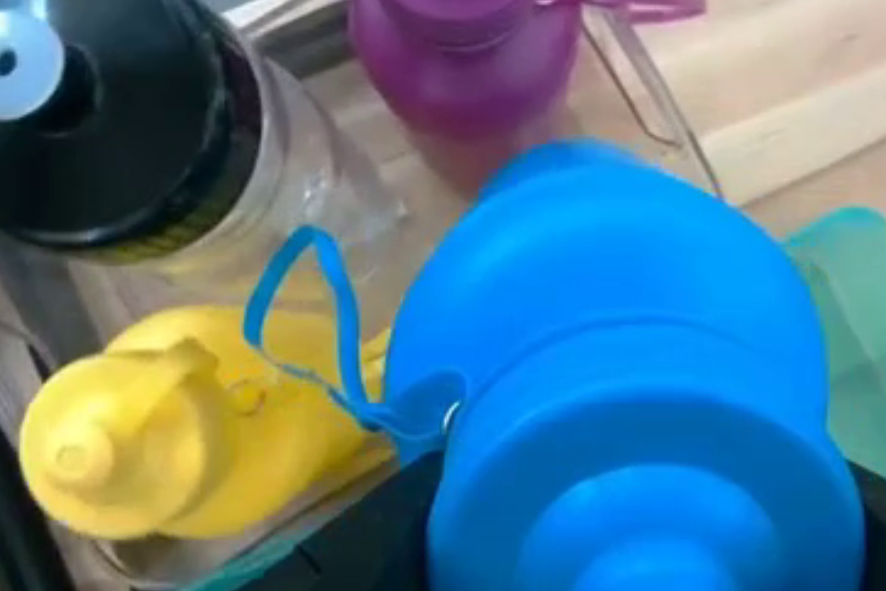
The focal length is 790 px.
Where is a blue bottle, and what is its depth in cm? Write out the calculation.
Pixel: (628, 470)
Endpoints: (438, 492), (829, 433)
Apparent size = sqrt((829 - 438)^2 + (492 - 433)^2) = 395 px
Real size: about 4.0 cm
Depth = focal length * real size / apparent size = 790 * 4.0 / 395 = 8.0 cm
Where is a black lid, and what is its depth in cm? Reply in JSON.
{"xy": [84, 103], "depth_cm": 15.7}
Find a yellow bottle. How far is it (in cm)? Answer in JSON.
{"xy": [176, 423], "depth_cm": 19.6}
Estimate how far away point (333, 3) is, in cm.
36.6
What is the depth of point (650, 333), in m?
0.086
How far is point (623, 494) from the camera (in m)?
0.076
